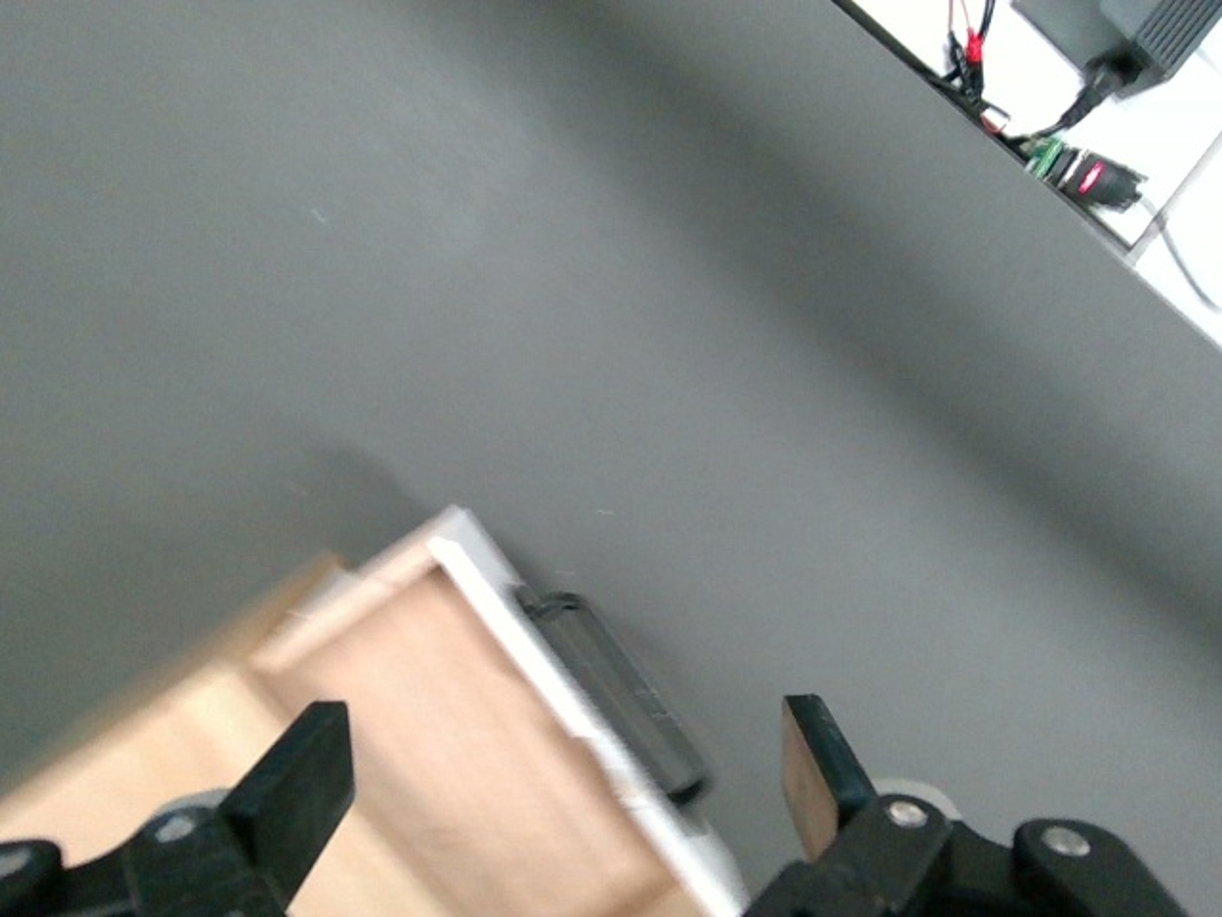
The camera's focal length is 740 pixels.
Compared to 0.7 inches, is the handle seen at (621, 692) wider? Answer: yes
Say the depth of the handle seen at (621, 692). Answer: Estimated at 18.5 inches.
